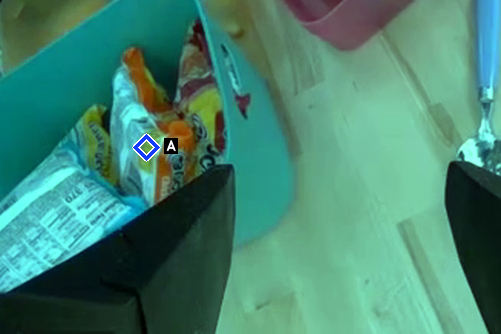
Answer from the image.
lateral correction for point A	left
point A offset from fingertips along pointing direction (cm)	21.5
